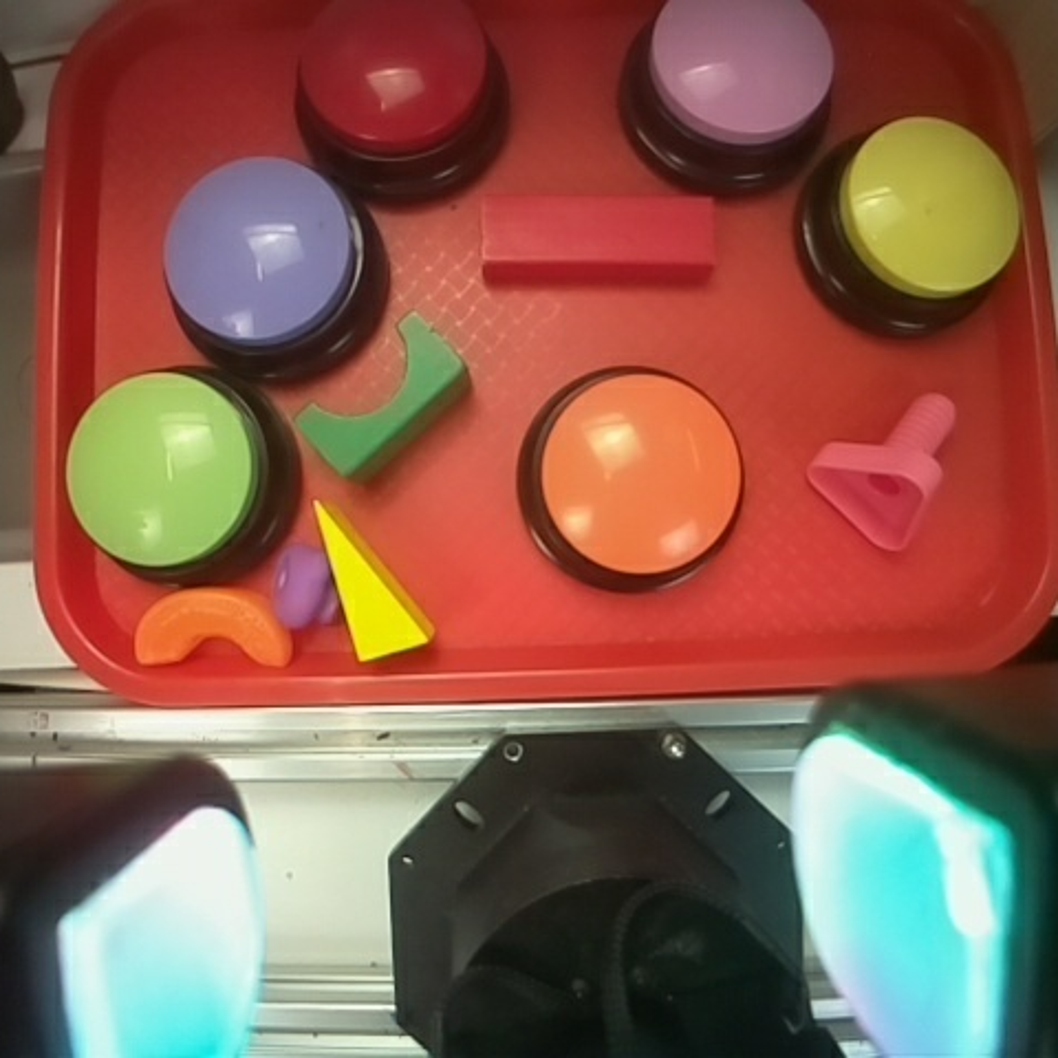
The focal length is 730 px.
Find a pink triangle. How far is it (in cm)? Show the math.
Position in the image: (876, 483)
Edge pixels: (843, 517), (954, 406)
Span in the image = sqrt((954 - 843)**2 + (517 - 406)**2) = 157 px
Actual span ~ 6.0 cm
Distance = focal length * actual span / span in the image = 730 * 6.0 / 157 = 27.9 cm
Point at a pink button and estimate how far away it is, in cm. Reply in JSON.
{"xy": [741, 67], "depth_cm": 27.0}
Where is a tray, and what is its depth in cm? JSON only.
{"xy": [1008, 441], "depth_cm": 29.4}
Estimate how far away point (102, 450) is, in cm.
26.5
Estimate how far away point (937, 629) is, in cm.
29.2
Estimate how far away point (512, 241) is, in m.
0.285
